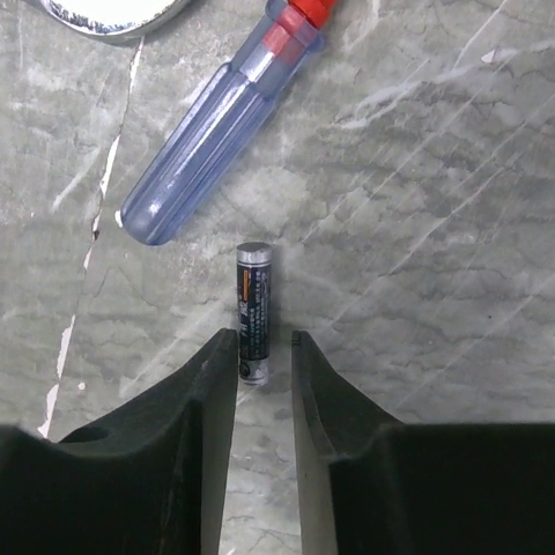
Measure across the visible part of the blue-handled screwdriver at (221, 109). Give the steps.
Actual span ≈ 1.8 cm
Edges: (198, 92), (254, 134)
Span in pixels = √((254 - 198)² + (134 - 92)²) = 70 px
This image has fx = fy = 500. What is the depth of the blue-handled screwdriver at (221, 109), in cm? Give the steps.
Depth = focal length × actual span / span in pixels = 500 × 1.8 / 70 = 12.9 cm
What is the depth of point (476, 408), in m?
0.15
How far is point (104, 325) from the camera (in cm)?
15.8
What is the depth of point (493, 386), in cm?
15.2
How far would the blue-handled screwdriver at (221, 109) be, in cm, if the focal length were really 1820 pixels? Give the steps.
Depth = focal length × actual span / span in pixels = 1820 × 1.8 / 70 = 46.8 cm
